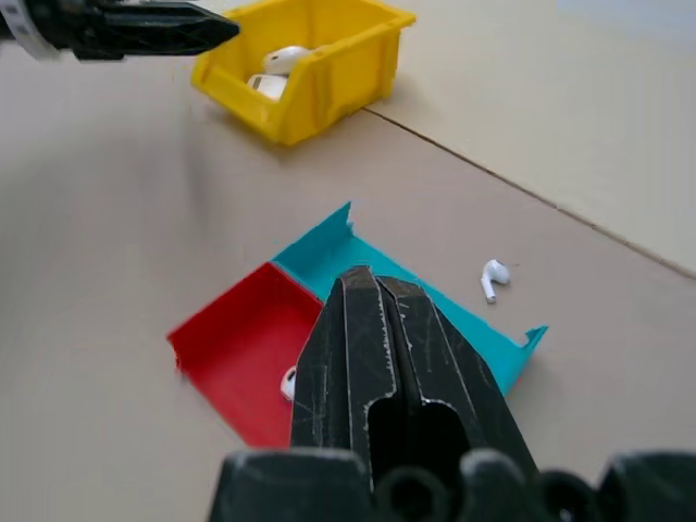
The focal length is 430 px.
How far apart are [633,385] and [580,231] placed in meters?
0.125

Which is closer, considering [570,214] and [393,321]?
[393,321]

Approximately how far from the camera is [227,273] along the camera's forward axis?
29.1 centimetres

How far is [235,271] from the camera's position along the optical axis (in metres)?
0.292

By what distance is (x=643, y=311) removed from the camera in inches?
10.85

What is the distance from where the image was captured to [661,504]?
4.4 centimetres

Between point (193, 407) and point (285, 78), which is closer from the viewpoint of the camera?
point (193, 407)

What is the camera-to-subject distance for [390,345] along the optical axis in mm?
66

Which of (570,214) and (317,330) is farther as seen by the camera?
(570,214)

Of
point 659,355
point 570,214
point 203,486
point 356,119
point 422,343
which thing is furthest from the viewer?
point 356,119

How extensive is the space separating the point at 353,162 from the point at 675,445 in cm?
28.7

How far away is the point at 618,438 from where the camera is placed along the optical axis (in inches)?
8.74

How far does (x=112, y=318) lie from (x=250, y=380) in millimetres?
100

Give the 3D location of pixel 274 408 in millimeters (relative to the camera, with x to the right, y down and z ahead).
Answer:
(-37, 79, 230)

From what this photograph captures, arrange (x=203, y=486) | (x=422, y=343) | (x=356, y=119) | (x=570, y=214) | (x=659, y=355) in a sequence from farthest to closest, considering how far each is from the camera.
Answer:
(x=356, y=119)
(x=570, y=214)
(x=659, y=355)
(x=203, y=486)
(x=422, y=343)

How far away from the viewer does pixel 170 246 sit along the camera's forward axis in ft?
1.005

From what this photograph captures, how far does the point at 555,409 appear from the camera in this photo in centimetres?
23.1

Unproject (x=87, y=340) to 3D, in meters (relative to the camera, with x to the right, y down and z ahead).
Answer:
(-0.153, 0.048, 0.255)

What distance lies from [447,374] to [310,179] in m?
0.311

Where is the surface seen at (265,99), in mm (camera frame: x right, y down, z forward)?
(-62, -130, 347)

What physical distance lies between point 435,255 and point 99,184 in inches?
10.75

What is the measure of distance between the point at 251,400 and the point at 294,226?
5.33 inches

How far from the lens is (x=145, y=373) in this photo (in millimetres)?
242
